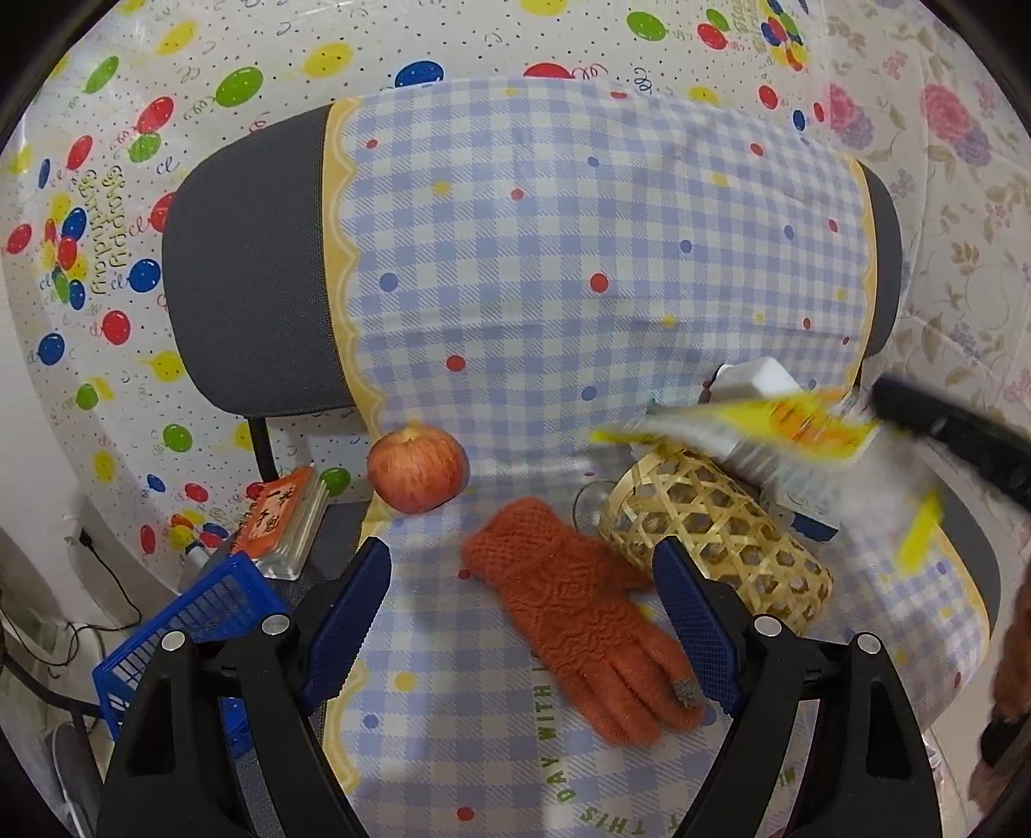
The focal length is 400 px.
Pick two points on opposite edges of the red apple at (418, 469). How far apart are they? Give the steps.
True size ~ 7.3 cm
Edges: (398, 429), (437, 507)
Size in pixels = sqrt((437 - 398)**2 + (507 - 429)**2) = 87 px
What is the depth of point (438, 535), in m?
0.31
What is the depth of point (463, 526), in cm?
31.3
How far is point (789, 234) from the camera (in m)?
0.28
